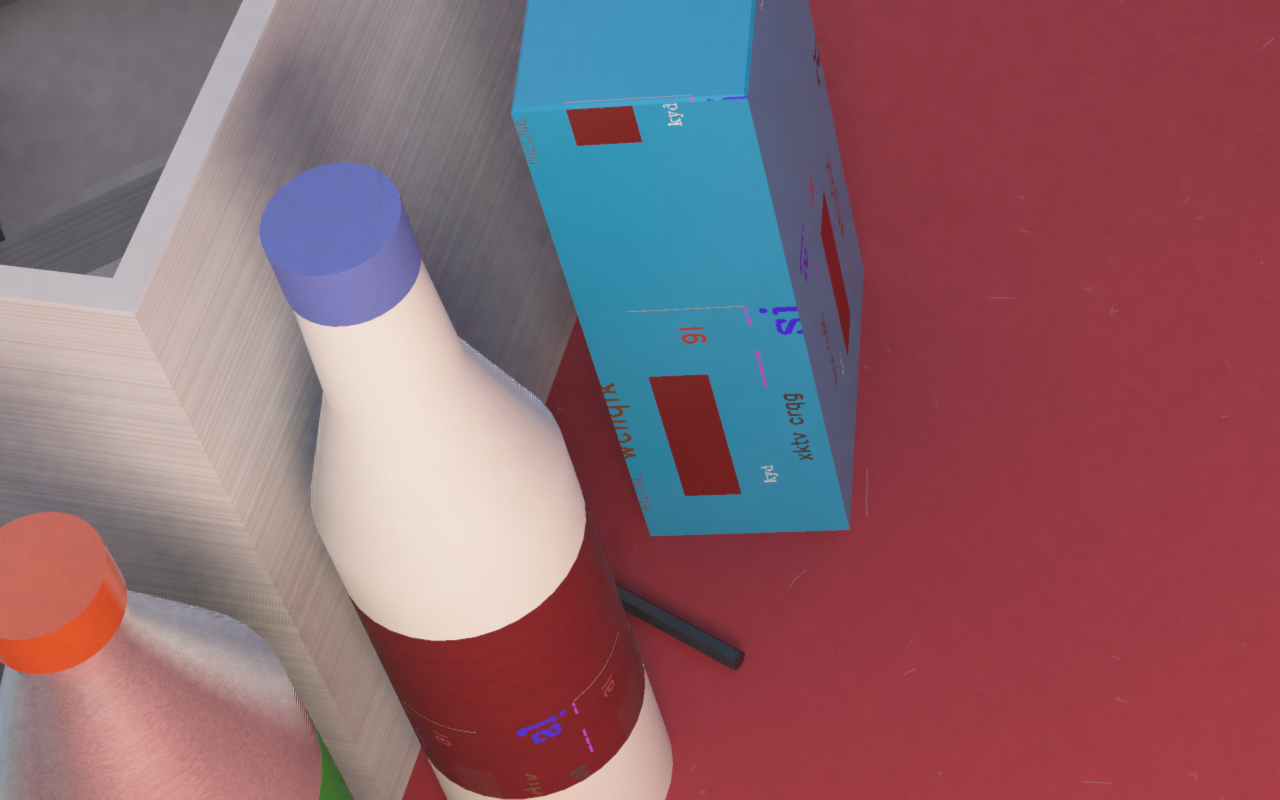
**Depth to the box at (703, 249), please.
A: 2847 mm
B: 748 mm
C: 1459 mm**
B

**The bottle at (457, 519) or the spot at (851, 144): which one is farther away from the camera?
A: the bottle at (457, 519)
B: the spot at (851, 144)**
B

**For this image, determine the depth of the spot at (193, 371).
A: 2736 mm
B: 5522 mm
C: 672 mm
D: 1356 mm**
C

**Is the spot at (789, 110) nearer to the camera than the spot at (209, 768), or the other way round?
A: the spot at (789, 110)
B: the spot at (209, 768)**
B

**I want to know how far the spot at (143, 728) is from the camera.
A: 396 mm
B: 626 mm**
B

